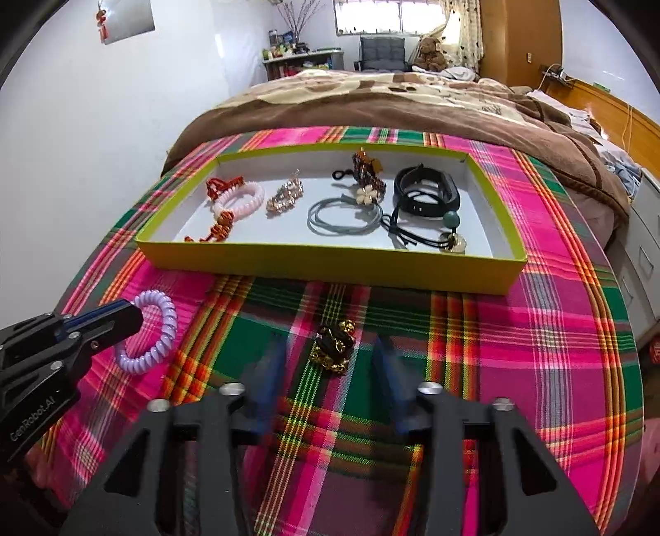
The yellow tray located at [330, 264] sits 0.142 m from the camera.
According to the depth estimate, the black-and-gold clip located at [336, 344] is 0.119 m from the camera.
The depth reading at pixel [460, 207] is 0.195 m.
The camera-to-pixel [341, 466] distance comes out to 0.091 m.
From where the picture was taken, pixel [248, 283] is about 0.165 m away.
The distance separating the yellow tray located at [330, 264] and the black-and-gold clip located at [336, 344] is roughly 0.046 m.
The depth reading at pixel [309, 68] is 1.889 m.
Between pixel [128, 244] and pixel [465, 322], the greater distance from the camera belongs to pixel [128, 244].
